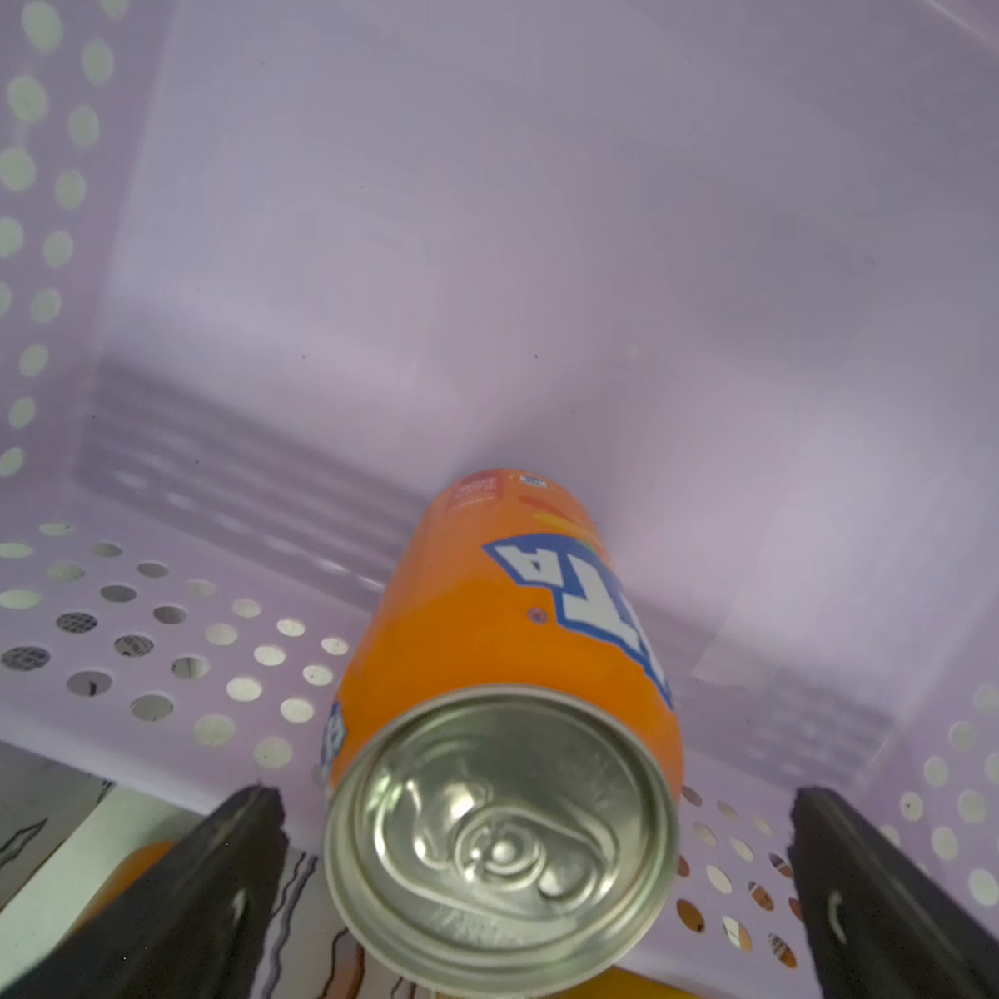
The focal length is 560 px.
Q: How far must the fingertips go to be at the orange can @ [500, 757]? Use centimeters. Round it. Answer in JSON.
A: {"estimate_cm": 2}
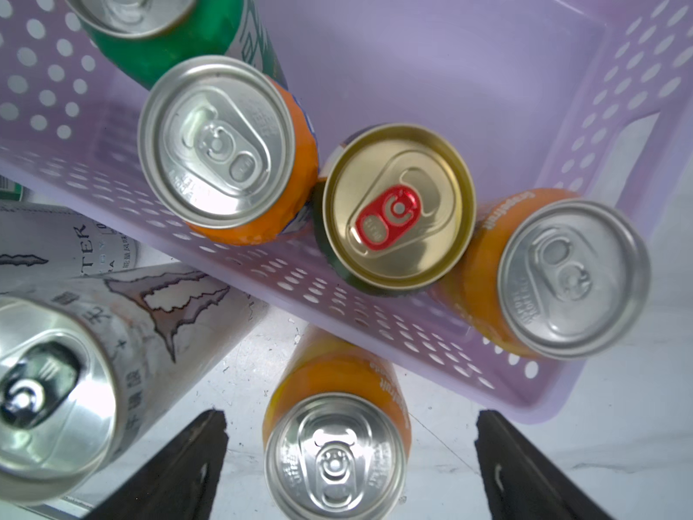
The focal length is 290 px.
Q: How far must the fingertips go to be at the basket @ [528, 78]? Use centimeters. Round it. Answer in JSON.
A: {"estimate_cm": 24}
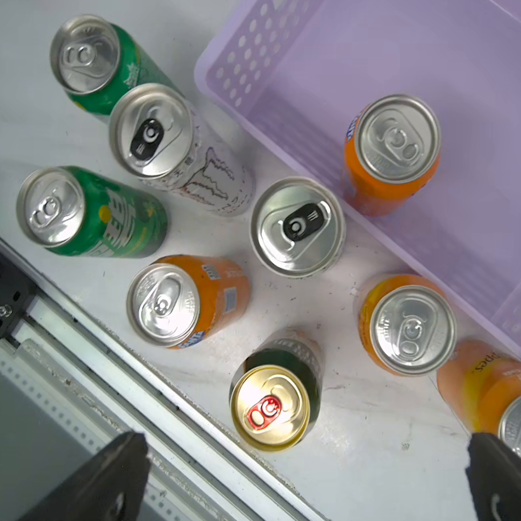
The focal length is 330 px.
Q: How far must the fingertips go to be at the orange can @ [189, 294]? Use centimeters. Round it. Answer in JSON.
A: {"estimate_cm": 16}
